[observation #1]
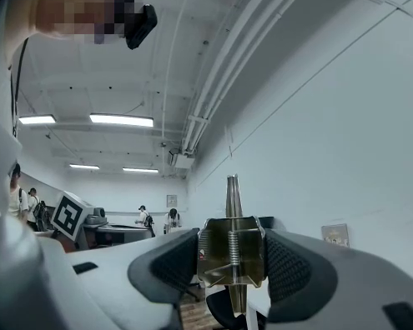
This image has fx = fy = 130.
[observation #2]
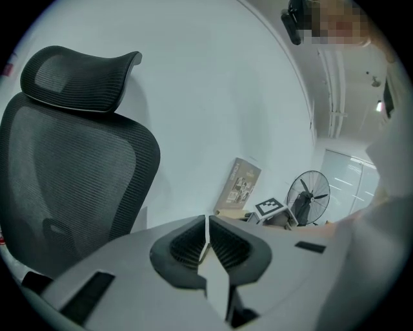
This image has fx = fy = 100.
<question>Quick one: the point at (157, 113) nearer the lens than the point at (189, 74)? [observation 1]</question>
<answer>no</answer>
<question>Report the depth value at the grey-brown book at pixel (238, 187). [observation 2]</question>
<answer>Estimated at 0.4m.</answer>
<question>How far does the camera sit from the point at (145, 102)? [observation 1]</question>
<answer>Looks like 2.8m.</answer>
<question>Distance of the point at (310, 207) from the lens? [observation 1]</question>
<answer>Around 0.7m.</answer>
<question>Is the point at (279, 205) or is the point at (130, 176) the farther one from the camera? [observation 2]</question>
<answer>the point at (279, 205)</answer>
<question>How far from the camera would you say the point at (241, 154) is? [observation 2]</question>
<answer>It's 0.4m away.</answer>
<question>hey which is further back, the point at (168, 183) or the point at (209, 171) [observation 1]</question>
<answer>The point at (168, 183) is further.</answer>
